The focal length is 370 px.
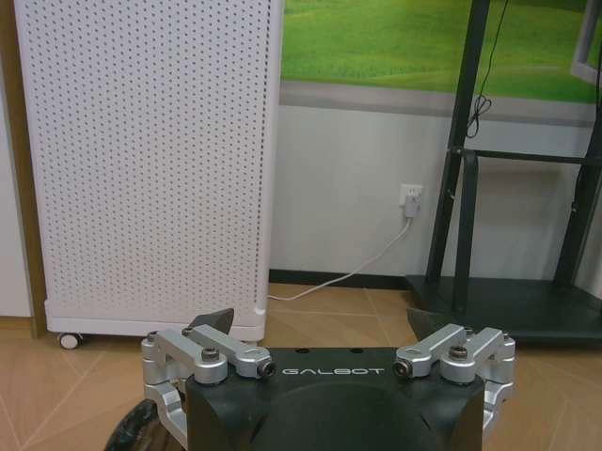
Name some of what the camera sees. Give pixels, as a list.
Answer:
- cord [368, 262]

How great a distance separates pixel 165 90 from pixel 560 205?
1477 millimetres

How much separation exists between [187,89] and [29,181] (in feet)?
1.572

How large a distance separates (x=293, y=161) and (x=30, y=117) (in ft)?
2.609

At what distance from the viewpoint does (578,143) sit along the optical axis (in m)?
1.389

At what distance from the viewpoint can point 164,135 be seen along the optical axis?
32.76 inches

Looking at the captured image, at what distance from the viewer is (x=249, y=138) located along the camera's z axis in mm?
841

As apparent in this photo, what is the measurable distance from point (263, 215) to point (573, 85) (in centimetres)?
126.0

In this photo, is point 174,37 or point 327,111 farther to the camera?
point 327,111

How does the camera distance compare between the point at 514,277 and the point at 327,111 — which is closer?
the point at 327,111

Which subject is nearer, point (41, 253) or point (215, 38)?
point (215, 38)

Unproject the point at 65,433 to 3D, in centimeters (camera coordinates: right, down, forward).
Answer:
(-46.3, 39.4, 71.3)

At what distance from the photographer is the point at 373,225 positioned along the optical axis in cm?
144.6

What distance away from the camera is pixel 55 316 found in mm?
943

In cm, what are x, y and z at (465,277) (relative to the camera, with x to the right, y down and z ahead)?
(50.7, 14.6, 115.9)

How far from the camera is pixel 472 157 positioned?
113.9 cm

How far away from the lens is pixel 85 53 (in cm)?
78.6

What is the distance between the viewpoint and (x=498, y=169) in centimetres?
140.3
